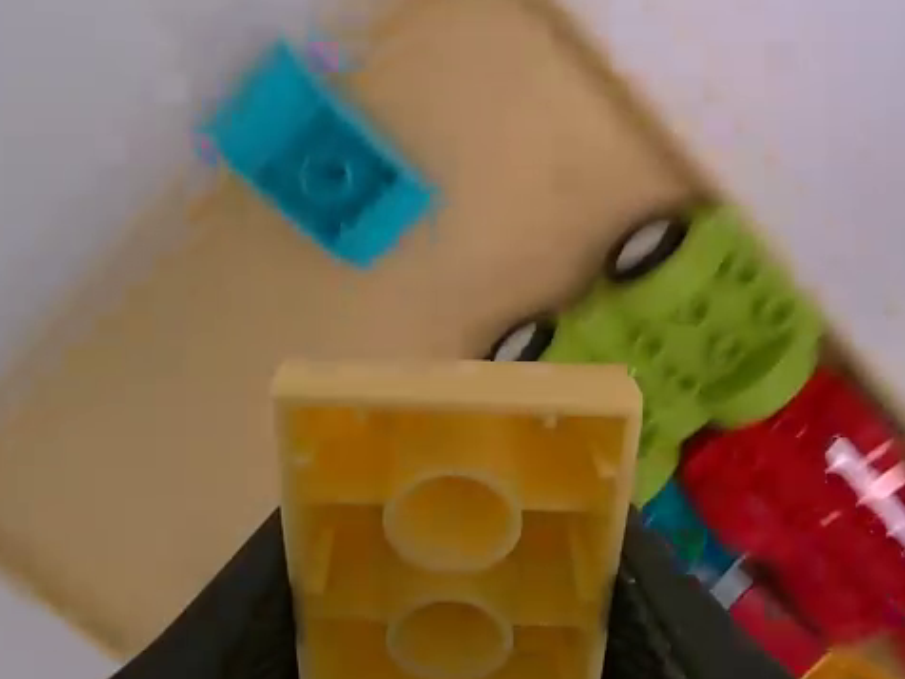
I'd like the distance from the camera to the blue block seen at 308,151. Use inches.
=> That's 7.4 inches.
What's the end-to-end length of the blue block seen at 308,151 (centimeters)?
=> Roughly 5.8 centimeters at its longest.
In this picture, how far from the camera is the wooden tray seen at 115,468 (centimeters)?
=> The wooden tray seen at 115,468 sits about 25.6 centimeters away.
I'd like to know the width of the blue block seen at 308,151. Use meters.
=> It measures about 0.033 meters.
